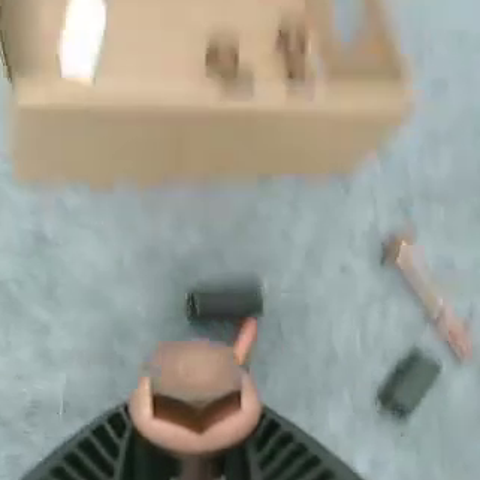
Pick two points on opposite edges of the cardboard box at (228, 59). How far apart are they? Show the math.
True size: about 20.4 cm
Edge pixels: (3, 59), (401, 59)
Size in pixels = 401 - 3 = 398 px
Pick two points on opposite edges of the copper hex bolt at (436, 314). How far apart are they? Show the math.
True size: about 7.5 cm
Edge pixels: (390, 238), (463, 359)
Size in pixels = sqrt((463 - 390)^2 + (359 - 238)^2) = 141 px
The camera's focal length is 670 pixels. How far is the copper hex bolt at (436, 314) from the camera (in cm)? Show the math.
Depth = focal length * true size / size in pixels = 670 * 7.5 / 141 = 35.6 cm
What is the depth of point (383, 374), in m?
0.349
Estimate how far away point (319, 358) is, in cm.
34.2
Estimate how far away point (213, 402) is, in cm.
11.1
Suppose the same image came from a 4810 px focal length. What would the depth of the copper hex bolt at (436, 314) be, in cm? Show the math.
Depth = focal length * true size / size in pixels = 4810 * 7.5 / 141 = 255.9 cm
